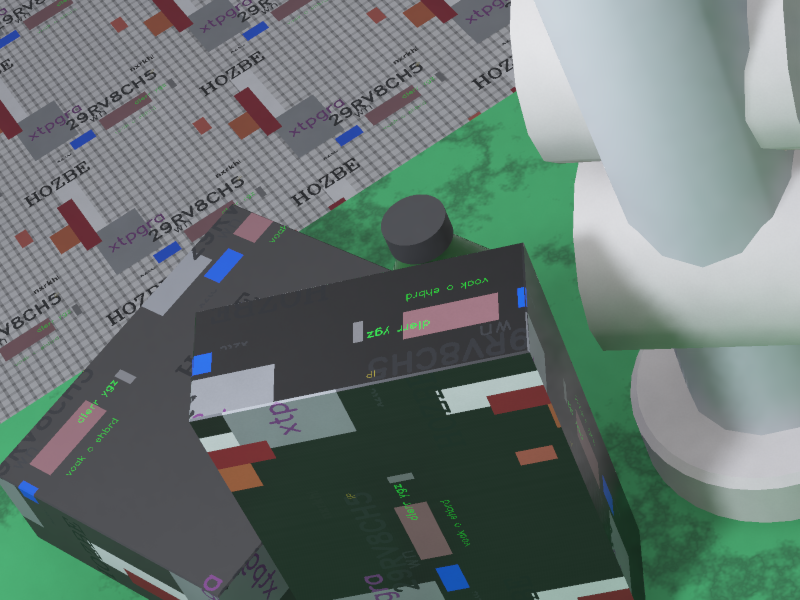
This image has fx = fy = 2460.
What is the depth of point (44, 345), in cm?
263.1
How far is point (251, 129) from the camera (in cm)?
275.1
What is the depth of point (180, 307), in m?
1.295
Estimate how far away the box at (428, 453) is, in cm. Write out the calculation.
Actual span ≈ 16.8 cm
Endpoints: (233, 495), (593, 418)
Span in the image = √((593 − 233)² + (495 − 418)²) = 368 px
Distance = focal length × actual span ÷ span in the image = 2460 × 16.8 ÷ 368 = 112.3 cm
